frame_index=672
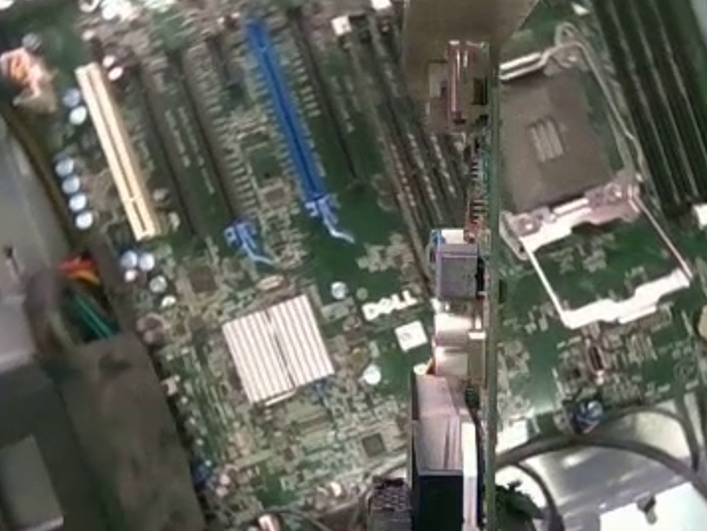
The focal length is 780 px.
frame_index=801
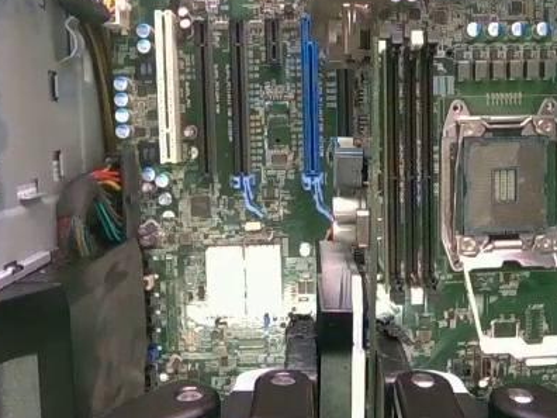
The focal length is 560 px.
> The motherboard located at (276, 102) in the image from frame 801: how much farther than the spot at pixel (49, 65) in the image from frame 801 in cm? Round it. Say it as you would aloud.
six centimetres
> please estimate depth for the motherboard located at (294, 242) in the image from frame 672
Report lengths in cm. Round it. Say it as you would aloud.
thirty-nine centimetres
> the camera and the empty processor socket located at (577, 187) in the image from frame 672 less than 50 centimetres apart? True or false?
true
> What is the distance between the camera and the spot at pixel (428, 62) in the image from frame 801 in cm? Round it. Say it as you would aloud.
thirty-one centimetres
